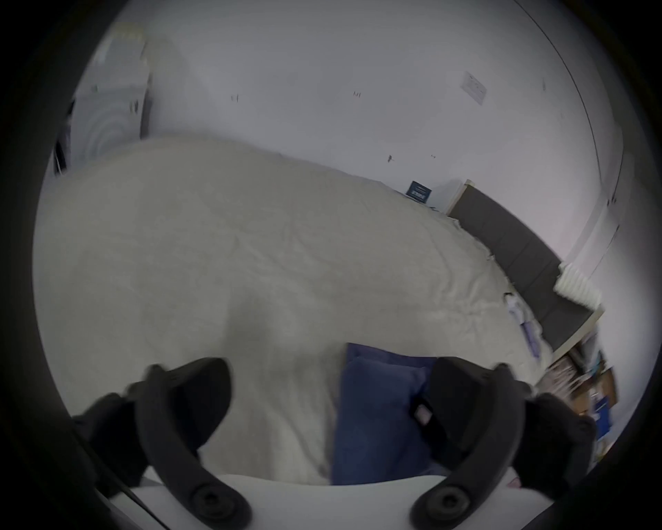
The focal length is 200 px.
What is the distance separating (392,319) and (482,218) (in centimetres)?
109.8

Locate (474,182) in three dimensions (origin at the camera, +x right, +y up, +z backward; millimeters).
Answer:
(1070, 623, -1120)

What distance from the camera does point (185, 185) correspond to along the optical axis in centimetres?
28.3

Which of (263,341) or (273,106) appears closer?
(263,341)

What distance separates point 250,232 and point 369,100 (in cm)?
103.7

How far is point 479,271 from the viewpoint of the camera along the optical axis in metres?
0.625

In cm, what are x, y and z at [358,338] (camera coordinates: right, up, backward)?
(3.2, -8.8, -22.6)

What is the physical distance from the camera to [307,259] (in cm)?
28.2

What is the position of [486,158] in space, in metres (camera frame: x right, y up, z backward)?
(1.130, 0.784, -0.990)

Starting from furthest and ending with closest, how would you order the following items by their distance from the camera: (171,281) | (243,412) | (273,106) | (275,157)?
(273,106) > (275,157) > (171,281) > (243,412)

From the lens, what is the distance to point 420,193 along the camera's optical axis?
1191 mm

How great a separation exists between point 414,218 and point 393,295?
19.97 inches

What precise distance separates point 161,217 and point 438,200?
58.45 inches

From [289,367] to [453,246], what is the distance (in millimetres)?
761

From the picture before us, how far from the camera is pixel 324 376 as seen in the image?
0.574 feet

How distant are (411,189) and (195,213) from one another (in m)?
1.257

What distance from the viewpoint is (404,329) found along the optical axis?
26.9 centimetres

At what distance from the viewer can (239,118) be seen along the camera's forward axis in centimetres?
77.8

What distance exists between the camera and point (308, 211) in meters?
0.385

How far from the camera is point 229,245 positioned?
23.4cm

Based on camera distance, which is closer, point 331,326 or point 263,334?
point 263,334

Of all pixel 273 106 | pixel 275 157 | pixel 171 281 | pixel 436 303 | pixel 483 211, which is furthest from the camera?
pixel 483 211

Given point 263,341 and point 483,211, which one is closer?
point 263,341
